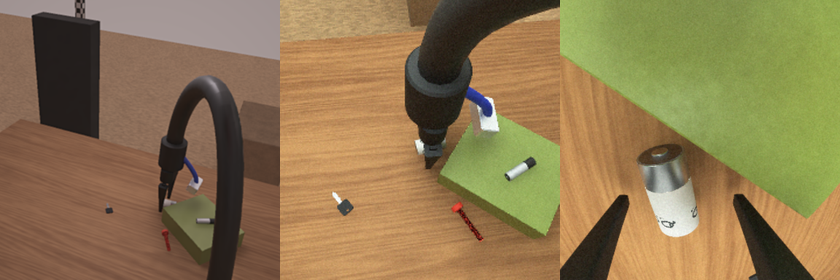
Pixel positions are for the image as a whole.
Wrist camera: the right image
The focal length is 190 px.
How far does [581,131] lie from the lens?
0.327ft

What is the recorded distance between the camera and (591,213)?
0.399 feet

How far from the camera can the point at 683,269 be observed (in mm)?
155

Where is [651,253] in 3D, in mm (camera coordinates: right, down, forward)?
(-41, 101, 142)

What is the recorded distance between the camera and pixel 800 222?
0.486ft

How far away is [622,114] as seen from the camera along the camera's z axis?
0.326 ft

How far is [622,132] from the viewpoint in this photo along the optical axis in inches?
4.05

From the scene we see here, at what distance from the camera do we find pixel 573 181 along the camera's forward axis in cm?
11.1

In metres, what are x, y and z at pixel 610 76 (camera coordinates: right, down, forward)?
(-0.024, -0.017, 0.045)

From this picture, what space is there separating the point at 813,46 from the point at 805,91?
1.5 cm

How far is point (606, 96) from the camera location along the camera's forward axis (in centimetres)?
9.5
